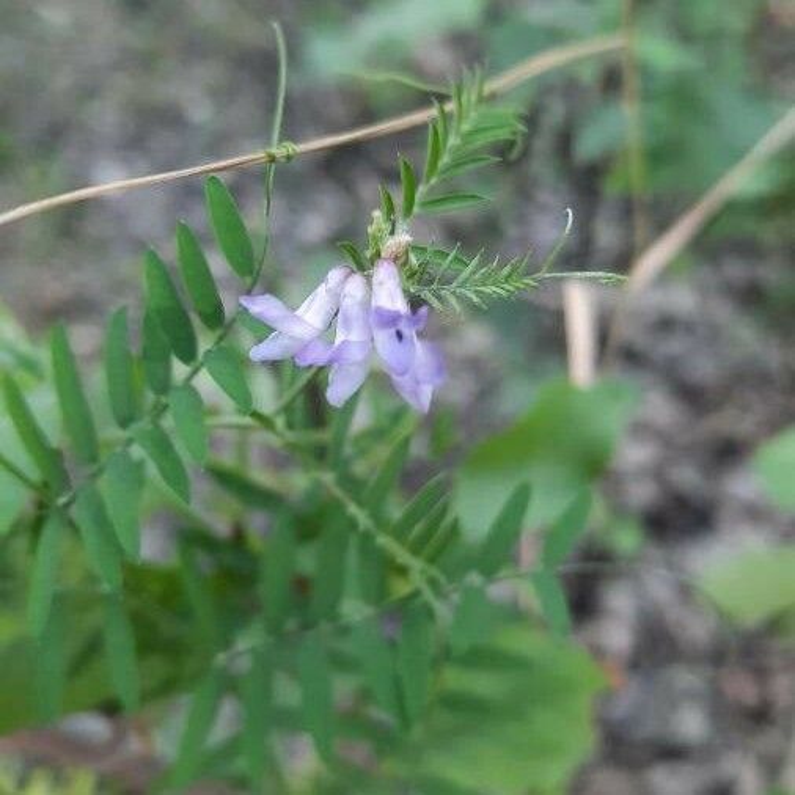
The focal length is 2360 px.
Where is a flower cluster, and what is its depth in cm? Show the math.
Location: (354, 333)
Edge pixels: (241, 304), (440, 357)
Span in pixels = sqrt((440 - 241)^2 + (357 - 304)^2) = 206 px
Physical span ≈ 2.5 cm
Depth = focal length * physical span / span in pixels = 2360 * 2.5 / 206 = 28.6 cm
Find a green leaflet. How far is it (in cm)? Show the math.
Location: (256, 715)
Edge pixels: (255, 791), (258, 649)
Span in pixels = sqrt((258 - 255)^2 + (791 - 649)^2) = 142 px
Physical span ≈ 2.1 cm
Depth = focal length * physical span / span in pixels = 2360 * 2.1 / 142 = 34.9 cm
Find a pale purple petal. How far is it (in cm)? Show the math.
Location: (278, 316)
Edge pixels: (241, 296), (316, 335)
Span in pixels = sqrt((316 - 241)^2 + (335 - 296)^2) = 85 px
Physical span ≈ 1.0 cm
Depth = focal length * physical span / span in pixels = 2360 * 1.0 / 85 = 27.8 cm
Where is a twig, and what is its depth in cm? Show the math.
Location: (580, 332)
Edge pixels: (575, 280), (583, 387)
Span in pixels = sqrt((583 - 575)^2 + (387 - 280)^2) = 107 px
Physical span ≈ 2.3 cm
Depth = focal length * physical span / span in pixels = 2360 * 2.3 / 107 = 50.7 cm
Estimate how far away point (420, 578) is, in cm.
35.0
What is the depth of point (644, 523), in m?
0.60
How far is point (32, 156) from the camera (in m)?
0.66
